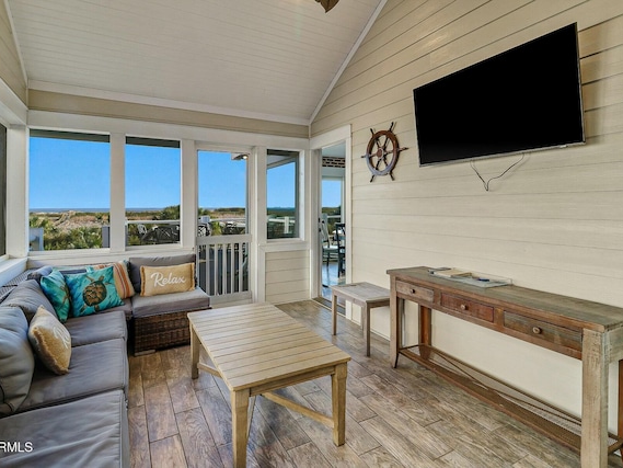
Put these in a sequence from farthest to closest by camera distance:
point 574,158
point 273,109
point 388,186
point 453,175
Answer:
point 273,109
point 388,186
point 453,175
point 574,158

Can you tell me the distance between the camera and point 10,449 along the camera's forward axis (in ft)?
4.03

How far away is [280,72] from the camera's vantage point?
4.06m

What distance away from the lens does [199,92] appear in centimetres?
401

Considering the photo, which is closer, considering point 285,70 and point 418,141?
point 418,141

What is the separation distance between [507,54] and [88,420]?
3.04 m

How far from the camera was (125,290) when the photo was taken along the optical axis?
3.37 metres

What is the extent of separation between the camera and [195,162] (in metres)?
4.24

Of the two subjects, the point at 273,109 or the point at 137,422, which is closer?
the point at 137,422

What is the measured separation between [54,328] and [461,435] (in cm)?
247

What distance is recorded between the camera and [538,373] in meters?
2.28

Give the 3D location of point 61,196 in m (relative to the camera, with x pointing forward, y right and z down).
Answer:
(3.58, -2.73, -0.41)

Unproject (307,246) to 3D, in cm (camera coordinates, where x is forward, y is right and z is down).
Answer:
(493, -7, 17)

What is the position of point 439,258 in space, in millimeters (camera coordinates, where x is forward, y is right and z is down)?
(2959, 1092, 206)

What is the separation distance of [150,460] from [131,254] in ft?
8.55

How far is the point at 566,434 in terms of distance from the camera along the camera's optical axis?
1.94 m

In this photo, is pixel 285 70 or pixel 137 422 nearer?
pixel 137 422

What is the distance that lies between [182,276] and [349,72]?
3.04 m

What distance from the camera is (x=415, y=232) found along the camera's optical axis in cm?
320

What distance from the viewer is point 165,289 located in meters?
3.49

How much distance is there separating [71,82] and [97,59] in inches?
17.2

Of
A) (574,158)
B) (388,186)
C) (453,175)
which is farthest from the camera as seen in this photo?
(388,186)

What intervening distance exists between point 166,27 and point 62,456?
3.49 m
